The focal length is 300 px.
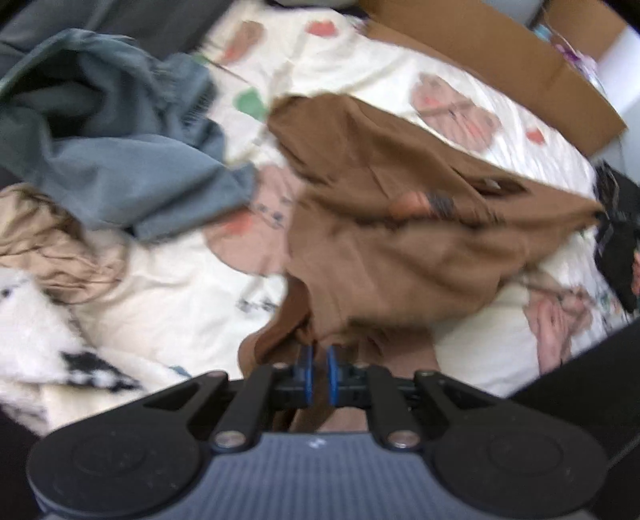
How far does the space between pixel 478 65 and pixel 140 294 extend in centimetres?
95.2

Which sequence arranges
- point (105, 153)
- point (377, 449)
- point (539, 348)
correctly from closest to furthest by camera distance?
point (377, 449), point (105, 153), point (539, 348)

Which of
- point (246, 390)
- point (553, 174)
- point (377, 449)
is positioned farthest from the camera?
point (553, 174)

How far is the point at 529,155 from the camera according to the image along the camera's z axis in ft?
1.603

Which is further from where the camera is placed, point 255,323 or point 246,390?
point 255,323

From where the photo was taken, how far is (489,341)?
1.246 ft

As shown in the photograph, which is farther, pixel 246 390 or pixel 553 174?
pixel 553 174

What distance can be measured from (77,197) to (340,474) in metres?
0.418

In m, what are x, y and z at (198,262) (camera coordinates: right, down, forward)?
(-0.159, -0.023, 0.366)

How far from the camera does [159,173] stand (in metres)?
0.312

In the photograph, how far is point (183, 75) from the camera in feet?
1.223

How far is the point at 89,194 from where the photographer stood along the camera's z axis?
0.908 feet

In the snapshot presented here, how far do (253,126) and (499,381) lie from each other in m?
0.567

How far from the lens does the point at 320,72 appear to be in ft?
1.569

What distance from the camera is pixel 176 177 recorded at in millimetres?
322

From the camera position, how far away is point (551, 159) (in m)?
0.497

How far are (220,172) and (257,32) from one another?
413mm

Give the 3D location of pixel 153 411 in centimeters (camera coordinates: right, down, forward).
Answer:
(-4.2, 3.4, 6.1)

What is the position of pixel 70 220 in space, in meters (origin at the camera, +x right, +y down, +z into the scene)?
(-0.395, -0.095, 0.335)

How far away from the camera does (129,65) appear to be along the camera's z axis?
245 mm

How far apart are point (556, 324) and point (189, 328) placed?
61.0 cm

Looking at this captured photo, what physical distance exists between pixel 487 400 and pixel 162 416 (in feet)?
0.290

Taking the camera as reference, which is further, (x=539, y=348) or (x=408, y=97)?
(x=408, y=97)
